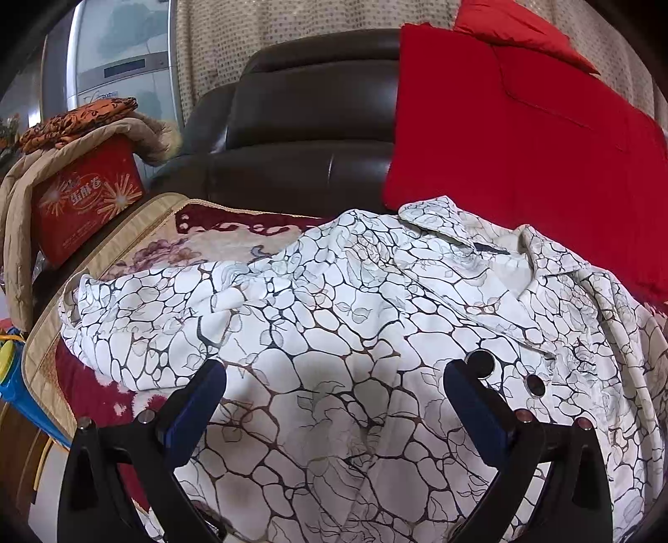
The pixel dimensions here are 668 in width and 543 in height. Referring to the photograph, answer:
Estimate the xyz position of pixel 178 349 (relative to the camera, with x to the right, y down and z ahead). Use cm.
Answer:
(-12.7, 5.1, 18.4)

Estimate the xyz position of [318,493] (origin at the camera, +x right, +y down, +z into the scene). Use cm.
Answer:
(-0.7, 11.0, 10.8)

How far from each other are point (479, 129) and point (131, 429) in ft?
1.887

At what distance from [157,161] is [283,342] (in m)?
0.739

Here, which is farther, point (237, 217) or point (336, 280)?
point (237, 217)

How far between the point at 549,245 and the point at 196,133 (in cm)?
101.8

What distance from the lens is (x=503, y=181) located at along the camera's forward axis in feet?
1.187

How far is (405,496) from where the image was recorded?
99mm

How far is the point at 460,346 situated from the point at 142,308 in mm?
300

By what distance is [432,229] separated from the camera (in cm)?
29.8

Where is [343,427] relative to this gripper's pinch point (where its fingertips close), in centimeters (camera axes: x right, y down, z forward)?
(0.8, 4.9, 1.1)

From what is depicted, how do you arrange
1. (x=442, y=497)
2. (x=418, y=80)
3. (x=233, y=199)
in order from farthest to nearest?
(x=233, y=199)
(x=418, y=80)
(x=442, y=497)

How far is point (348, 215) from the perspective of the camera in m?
0.318

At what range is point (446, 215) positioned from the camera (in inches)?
12.56

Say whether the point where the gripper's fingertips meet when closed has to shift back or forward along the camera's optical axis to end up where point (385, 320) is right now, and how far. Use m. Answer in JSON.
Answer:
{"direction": "forward", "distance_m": 0.069}

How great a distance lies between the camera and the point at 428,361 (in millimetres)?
168

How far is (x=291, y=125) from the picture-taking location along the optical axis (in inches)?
20.97

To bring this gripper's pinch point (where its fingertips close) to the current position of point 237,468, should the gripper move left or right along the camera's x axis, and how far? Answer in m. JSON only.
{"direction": "left", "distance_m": 0.052}

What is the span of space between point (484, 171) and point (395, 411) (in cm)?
43.3

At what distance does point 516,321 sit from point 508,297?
3.1 cm

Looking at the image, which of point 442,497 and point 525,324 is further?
point 525,324

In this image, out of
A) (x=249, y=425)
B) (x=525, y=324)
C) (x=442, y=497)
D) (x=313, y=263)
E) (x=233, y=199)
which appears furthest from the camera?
(x=233, y=199)

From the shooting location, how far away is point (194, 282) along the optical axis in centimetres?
27.1

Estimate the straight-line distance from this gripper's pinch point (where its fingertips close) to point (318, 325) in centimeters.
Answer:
6.9

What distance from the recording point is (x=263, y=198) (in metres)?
0.523

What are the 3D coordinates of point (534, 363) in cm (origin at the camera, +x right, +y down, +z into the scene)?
(16.9, 6.2, 16.1)

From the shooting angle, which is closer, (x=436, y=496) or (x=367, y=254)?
(x=436, y=496)
